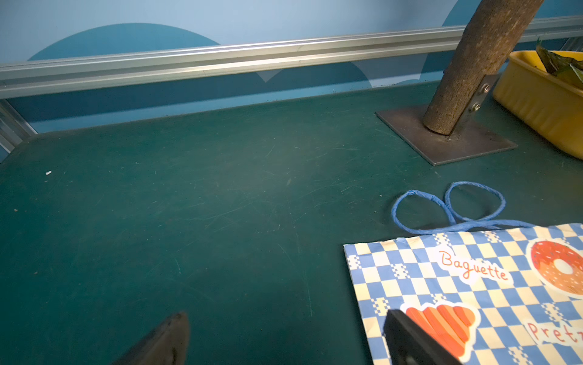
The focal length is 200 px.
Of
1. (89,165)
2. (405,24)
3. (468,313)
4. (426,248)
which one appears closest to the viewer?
(468,313)

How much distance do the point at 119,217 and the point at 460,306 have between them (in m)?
0.321

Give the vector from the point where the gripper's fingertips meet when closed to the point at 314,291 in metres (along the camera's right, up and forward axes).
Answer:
(0.021, -0.026, 0.070)

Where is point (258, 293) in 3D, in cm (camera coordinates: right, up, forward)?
(-2.5, -7.9, 16.8)

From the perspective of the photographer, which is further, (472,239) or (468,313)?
(472,239)

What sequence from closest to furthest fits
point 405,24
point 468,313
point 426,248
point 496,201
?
point 468,313, point 426,248, point 496,201, point 405,24

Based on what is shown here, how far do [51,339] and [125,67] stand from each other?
0.302m

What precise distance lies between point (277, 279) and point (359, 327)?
0.231 ft

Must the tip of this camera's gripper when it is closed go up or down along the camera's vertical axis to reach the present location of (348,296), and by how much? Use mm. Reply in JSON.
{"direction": "down", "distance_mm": 28}

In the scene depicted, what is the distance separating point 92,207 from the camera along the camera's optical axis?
0.738ft

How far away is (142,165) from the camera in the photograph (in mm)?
267

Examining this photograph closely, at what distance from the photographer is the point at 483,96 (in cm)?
25.6

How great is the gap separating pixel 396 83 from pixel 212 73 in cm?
34.5

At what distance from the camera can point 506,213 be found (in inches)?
8.12

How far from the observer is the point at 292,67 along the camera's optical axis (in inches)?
13.49

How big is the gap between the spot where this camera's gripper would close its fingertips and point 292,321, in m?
0.073

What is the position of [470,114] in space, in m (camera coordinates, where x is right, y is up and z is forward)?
(0.241, 0.095, 0.271)

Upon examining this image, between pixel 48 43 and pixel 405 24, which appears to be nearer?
pixel 48 43

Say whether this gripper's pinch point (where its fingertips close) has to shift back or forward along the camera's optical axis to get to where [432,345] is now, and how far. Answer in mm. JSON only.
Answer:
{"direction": "back", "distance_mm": 29}

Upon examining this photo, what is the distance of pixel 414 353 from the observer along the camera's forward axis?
0.068 m

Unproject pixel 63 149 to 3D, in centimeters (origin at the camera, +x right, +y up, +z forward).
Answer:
(-31.9, 5.5, 28.8)

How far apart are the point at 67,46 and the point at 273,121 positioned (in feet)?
0.981

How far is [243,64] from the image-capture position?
31.2 cm

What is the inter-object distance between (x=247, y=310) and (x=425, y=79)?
0.510 metres

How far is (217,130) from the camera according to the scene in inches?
12.30

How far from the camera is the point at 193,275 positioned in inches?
6.99

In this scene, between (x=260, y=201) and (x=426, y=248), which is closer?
(x=426, y=248)
